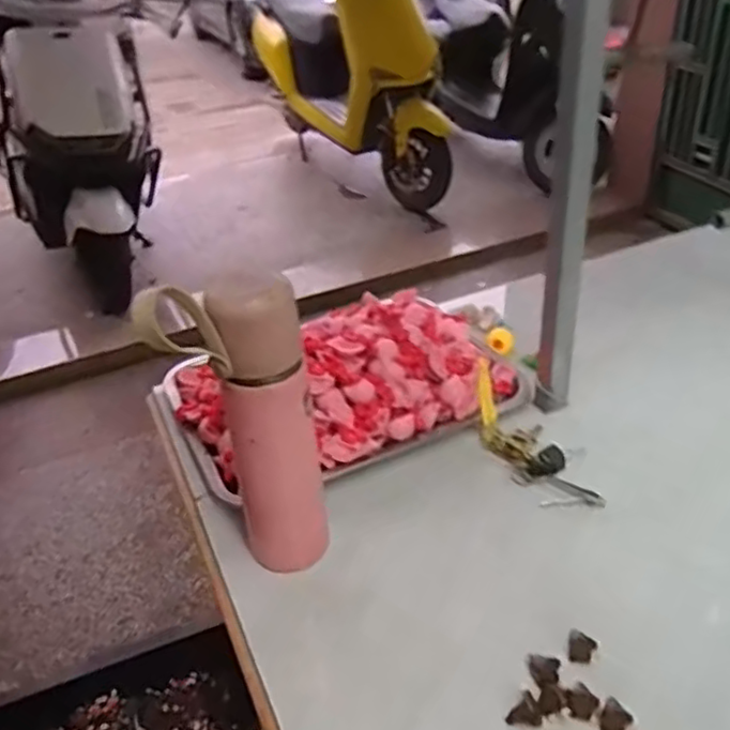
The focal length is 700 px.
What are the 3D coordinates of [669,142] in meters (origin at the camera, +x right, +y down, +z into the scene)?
(1.105, -0.806, 2.549)

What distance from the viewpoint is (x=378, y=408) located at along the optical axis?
2.311 ft

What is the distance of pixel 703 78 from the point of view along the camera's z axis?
2.35 m

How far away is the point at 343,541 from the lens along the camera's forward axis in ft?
2.00

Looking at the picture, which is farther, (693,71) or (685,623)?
(693,71)

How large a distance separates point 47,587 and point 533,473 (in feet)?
4.09

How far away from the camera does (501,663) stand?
1.672 ft

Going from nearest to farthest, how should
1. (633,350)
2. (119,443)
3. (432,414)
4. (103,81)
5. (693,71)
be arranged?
1. (432,414)
2. (633,350)
3. (119,443)
4. (103,81)
5. (693,71)

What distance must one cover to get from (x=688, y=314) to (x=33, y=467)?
5.416 feet

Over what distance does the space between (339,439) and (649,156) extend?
2411 mm

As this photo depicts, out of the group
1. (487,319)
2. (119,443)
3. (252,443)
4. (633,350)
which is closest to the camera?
(252,443)

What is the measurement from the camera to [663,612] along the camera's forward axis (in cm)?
53.7

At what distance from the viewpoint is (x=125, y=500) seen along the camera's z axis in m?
1.72

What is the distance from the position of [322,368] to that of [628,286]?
0.43 meters

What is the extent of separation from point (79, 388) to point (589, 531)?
1.80 m

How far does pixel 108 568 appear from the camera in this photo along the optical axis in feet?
5.07

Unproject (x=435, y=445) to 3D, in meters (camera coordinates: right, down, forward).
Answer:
(0.069, 0.080, 0.693)

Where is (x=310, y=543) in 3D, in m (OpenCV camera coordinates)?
(-0.046, 0.150, 0.592)

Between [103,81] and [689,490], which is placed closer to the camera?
[689,490]

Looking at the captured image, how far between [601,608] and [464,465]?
183 mm

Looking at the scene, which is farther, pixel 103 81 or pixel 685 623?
pixel 103 81

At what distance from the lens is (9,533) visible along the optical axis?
162.9cm

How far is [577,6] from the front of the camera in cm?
54.2
